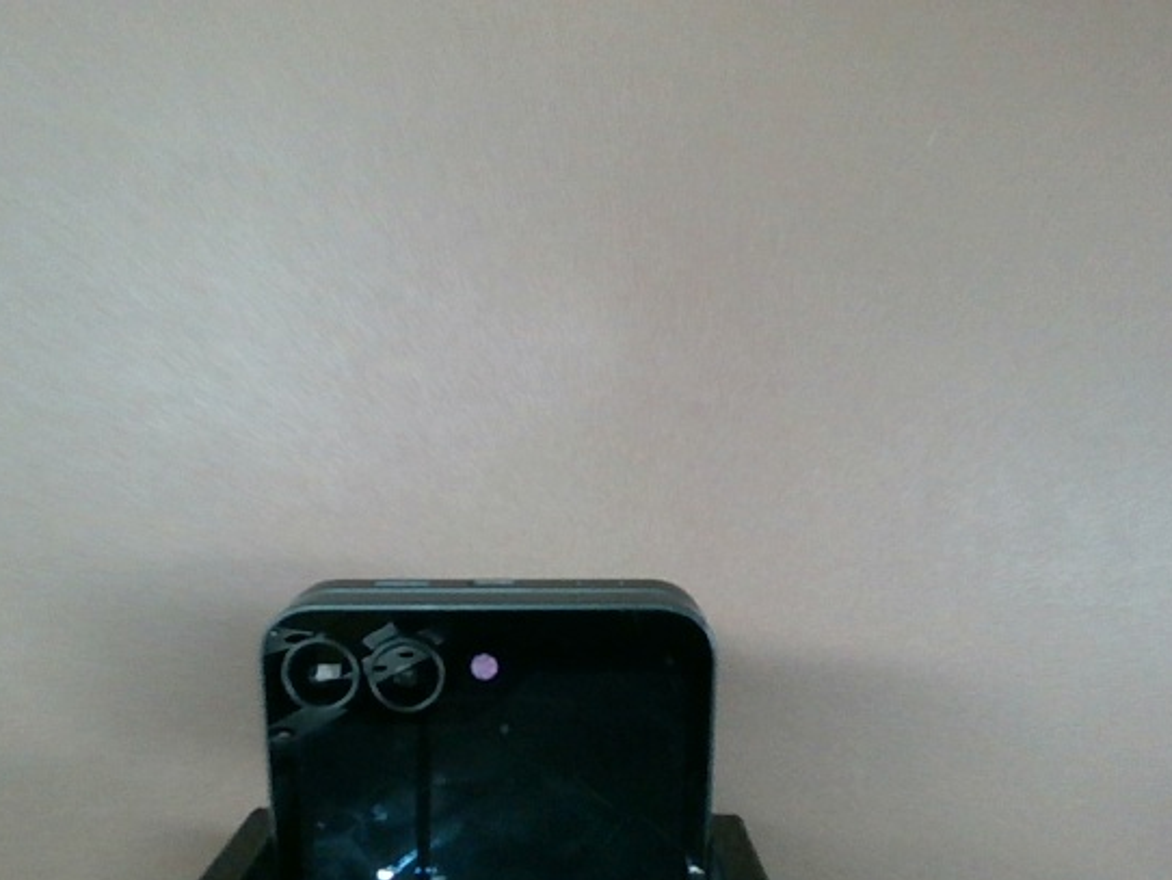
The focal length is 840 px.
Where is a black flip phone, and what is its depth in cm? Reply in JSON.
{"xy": [491, 744], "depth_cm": 12.9}
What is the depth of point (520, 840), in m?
0.13
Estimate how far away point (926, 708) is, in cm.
21.7
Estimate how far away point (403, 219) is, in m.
0.19
